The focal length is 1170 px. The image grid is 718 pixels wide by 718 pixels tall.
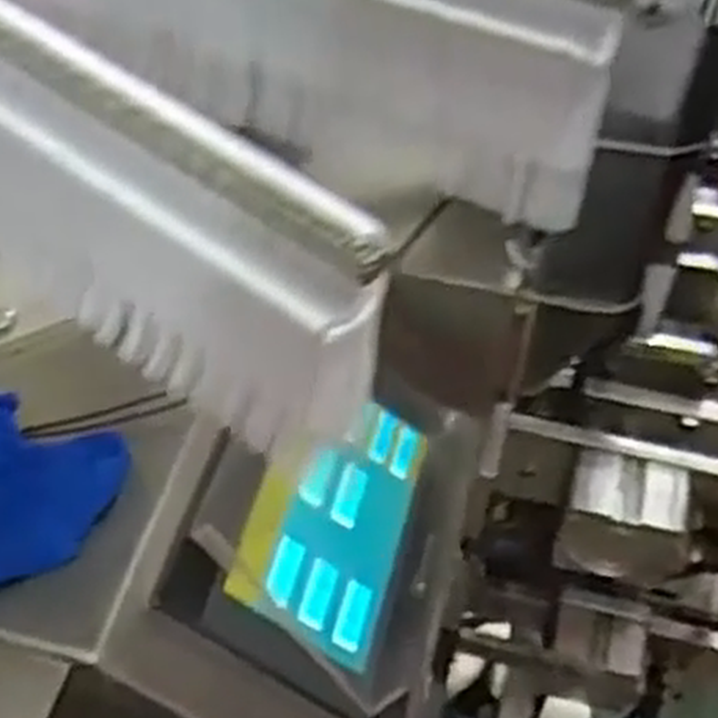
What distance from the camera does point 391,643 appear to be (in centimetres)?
58.7

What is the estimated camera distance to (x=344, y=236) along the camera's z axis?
8.37 inches

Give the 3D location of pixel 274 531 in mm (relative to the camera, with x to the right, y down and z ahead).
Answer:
(-41, 84, 564)

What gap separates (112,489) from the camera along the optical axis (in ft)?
1.743

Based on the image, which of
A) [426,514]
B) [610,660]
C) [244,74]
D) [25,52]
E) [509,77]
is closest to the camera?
[25,52]

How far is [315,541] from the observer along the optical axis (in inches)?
23.11

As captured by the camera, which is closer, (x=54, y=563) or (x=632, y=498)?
(x=54, y=563)

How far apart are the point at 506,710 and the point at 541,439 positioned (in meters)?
0.481

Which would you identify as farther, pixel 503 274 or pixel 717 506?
pixel 717 506

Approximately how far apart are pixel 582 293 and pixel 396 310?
0.335 ft

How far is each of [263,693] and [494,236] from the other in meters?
0.279

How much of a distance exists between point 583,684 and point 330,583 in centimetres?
46.7

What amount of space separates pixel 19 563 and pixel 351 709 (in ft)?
0.562

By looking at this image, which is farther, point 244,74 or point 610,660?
point 610,660

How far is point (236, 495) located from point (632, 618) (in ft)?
1.718

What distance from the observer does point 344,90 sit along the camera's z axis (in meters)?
0.324

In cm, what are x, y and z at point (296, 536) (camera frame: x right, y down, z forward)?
(-3.2, 8.9, 58.0)

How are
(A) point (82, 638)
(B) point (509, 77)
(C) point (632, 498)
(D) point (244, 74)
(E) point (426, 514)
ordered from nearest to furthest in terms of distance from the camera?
(B) point (509, 77)
(D) point (244, 74)
(A) point (82, 638)
(E) point (426, 514)
(C) point (632, 498)

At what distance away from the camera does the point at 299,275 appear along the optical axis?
221mm

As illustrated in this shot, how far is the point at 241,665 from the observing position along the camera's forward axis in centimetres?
53.3

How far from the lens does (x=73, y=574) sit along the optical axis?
0.523 m

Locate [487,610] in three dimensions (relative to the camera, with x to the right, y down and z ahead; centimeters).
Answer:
(11.2, 21.9, 102.0)

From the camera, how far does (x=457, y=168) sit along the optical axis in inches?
12.66
